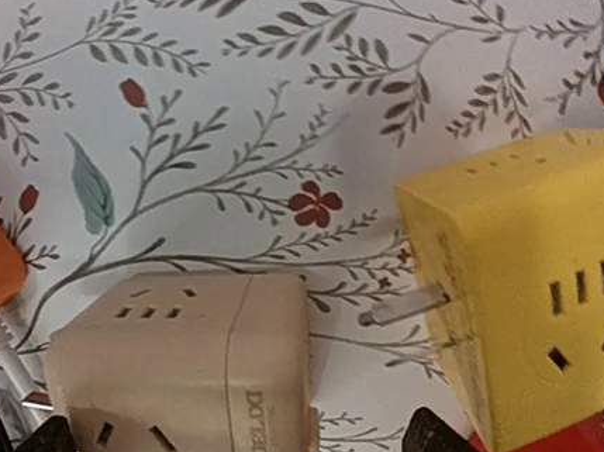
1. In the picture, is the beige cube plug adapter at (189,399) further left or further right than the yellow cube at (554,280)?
left
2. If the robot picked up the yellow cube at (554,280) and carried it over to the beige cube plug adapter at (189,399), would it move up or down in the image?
down
